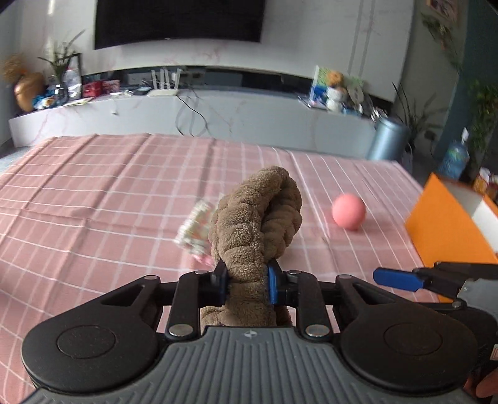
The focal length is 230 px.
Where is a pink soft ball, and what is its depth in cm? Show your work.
Pixel: (348, 208)
Edge pixels: (348, 193), (348, 230)
Size in the image = 230 - 193 = 37 px
Physical size ≈ 5.4 cm
Distance from the camera = focal length × physical size / size in the image = 230 × 5.4 / 37 = 33.6 cm
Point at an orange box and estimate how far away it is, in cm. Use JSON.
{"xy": [443, 232], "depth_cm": 25.3}
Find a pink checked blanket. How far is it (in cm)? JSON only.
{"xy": [94, 211], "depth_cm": 30.7}
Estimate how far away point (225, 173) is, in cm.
42.4
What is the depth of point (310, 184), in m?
0.426
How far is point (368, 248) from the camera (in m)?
0.312
